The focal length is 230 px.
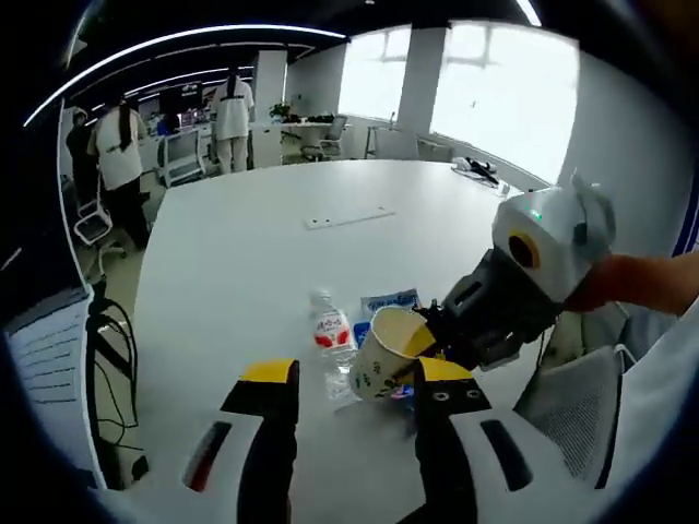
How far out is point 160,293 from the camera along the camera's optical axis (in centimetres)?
32.6

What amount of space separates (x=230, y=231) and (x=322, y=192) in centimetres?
35.6

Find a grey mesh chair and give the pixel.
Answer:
[573,404]

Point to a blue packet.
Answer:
[389,301]

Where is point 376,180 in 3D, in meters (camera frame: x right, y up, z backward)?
(0.083, 0.338, -0.940)

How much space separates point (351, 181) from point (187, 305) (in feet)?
2.446

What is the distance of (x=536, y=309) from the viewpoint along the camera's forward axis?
119 mm

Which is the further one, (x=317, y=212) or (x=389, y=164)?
(x=389, y=164)

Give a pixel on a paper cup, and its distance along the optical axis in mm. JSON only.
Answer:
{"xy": [377, 358], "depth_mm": 172}

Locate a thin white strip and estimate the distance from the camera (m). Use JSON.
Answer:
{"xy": [350, 217], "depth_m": 0.636}

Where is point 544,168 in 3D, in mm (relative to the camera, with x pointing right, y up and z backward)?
(1938, 944, -1645)

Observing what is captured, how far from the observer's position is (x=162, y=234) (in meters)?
0.470

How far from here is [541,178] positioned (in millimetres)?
1707

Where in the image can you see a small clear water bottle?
(332, 341)

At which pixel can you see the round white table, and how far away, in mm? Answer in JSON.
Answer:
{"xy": [273, 251], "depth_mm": 477}

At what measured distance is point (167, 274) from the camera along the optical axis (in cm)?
36.7

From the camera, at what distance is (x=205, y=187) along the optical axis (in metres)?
0.734

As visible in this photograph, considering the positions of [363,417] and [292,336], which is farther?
[292,336]

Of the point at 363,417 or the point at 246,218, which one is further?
the point at 246,218

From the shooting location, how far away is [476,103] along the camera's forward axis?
6.424 feet

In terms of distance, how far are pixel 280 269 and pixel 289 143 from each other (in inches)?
182.20

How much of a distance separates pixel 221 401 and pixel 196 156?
255.2 cm

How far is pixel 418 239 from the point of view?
0.593 metres
